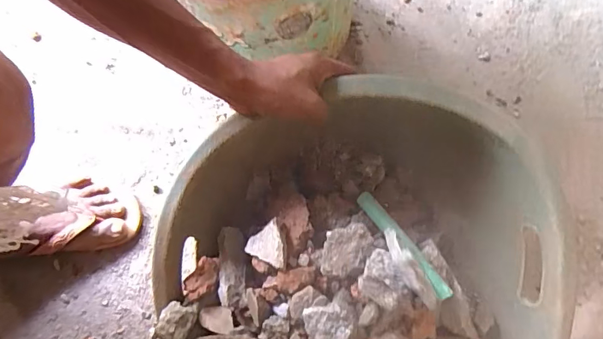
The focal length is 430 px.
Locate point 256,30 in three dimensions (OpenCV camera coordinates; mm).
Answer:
(-53, -166, 517)

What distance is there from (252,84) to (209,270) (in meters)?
0.219

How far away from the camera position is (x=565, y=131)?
602 mm

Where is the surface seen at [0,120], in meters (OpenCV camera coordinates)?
(-0.164, -0.027, 0.236)

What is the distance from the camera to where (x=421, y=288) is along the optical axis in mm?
397

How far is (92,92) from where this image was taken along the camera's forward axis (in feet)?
2.150

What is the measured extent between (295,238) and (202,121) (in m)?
0.258

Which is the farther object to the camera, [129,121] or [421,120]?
[129,121]

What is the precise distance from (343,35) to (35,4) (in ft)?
1.595

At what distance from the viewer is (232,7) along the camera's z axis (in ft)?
1.605

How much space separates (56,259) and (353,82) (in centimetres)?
43.5

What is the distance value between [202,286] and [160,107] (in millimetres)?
300

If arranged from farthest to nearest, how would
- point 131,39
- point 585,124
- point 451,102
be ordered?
point 585,124 → point 451,102 → point 131,39

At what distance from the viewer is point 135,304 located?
539 mm

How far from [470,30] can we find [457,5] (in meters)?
0.048

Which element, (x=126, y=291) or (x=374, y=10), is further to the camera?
(x=374, y=10)

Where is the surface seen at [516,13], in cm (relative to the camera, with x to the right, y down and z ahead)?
(33.9, -24.5, 68.1)

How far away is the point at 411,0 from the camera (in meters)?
0.701

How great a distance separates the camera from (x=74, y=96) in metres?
0.650

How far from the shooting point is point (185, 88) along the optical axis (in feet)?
2.150

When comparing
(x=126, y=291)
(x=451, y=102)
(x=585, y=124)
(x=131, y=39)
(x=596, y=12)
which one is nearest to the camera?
(x=131, y=39)

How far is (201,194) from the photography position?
46.9 centimetres

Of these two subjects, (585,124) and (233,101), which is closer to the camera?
(233,101)
